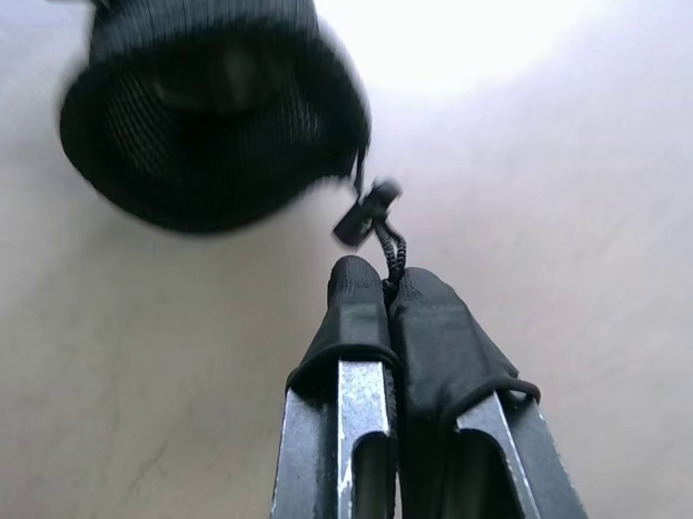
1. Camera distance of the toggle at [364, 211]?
The camera is 4.5 inches from the toggle at [364, 211].
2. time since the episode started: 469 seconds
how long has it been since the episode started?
it's been 469 seconds since the episode started.
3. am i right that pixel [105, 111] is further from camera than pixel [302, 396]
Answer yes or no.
yes
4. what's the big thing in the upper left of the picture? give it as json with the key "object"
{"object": "black mesh pouch with an open mouth"}
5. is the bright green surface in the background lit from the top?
the background surface isn't green, it's a pale off-white, and it does look brightest near the top.
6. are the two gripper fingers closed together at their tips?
yes, the two fingertips are pressed together.
